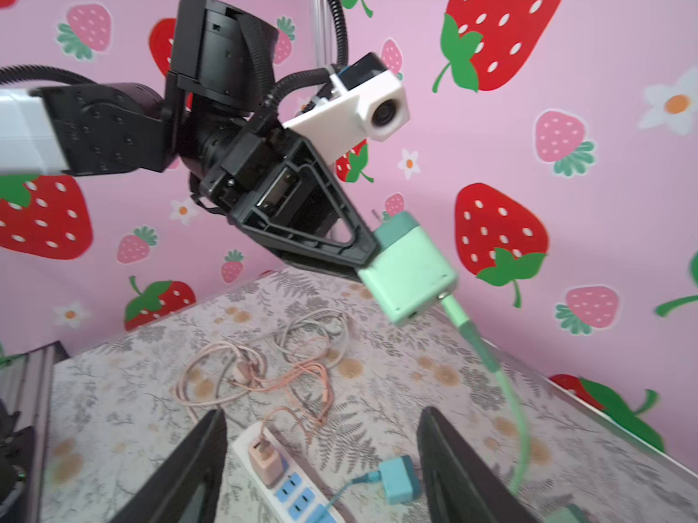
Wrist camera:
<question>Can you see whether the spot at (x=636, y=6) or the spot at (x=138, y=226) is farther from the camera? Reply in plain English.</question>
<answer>Of the spot at (x=636, y=6) and the spot at (x=138, y=226), the camera is farther from the spot at (x=138, y=226).</answer>
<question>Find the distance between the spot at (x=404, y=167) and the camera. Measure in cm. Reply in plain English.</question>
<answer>In this image, the depth of the spot at (x=404, y=167) is roughly 69.6 cm.</answer>
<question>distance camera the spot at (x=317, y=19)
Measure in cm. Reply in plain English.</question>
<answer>Along the camera's viewing axis, the spot at (x=317, y=19) is 70.7 cm out.</answer>
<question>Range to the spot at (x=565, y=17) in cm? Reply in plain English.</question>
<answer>From the look of it, the spot at (x=565, y=17) is 41.8 cm from the camera.</answer>
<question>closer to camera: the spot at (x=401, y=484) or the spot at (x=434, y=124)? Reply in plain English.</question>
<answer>Of the spot at (x=434, y=124) and the spot at (x=401, y=484), the one nearer the lens is the spot at (x=401, y=484).</answer>
